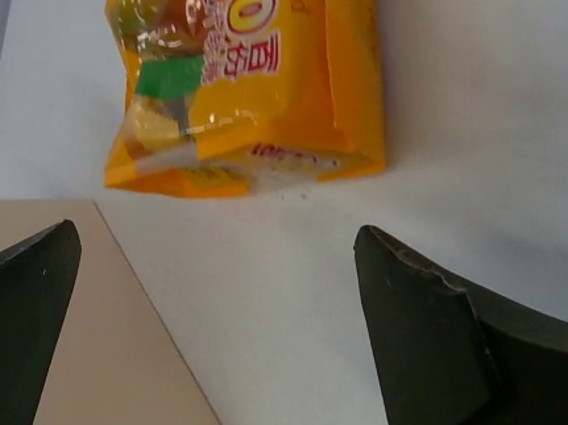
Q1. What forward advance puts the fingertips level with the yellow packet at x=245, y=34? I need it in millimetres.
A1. 78 mm forward.

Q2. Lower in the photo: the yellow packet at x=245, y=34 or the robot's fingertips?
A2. The robot's fingertips.

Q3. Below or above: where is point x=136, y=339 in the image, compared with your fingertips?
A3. Below.

